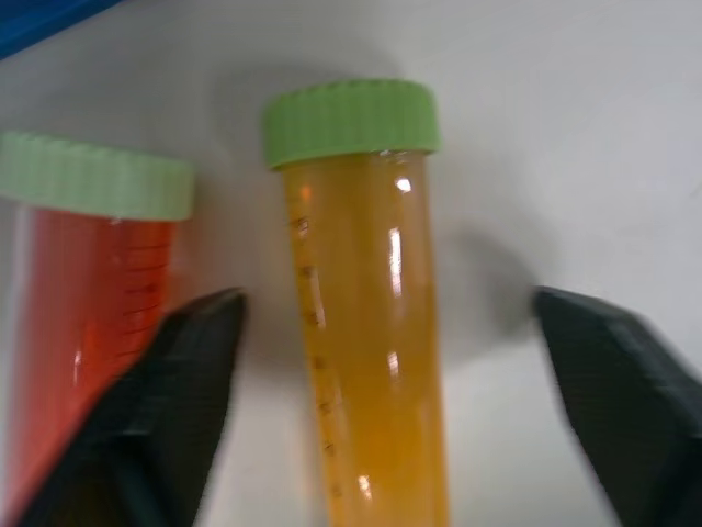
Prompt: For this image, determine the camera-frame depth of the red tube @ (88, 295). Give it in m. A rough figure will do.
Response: 0.09

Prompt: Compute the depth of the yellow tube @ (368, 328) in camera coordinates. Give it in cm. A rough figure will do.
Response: 9

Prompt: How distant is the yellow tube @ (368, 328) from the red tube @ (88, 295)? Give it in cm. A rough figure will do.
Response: 6

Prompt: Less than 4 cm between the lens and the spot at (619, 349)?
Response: No.

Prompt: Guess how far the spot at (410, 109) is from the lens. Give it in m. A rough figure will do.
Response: 0.08

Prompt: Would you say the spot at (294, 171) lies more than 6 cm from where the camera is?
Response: Yes.

